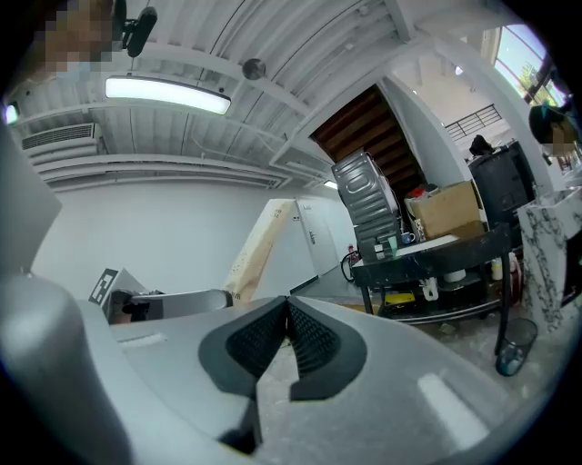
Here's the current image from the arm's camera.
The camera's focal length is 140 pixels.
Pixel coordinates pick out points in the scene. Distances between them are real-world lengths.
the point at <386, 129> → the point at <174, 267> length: 3.64 metres
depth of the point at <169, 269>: 1.44 metres
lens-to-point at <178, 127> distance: 1.20 metres
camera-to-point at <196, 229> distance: 1.81 metres
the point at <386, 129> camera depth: 1.56 metres
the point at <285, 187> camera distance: 3.27 metres
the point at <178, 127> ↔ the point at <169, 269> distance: 1.84 metres
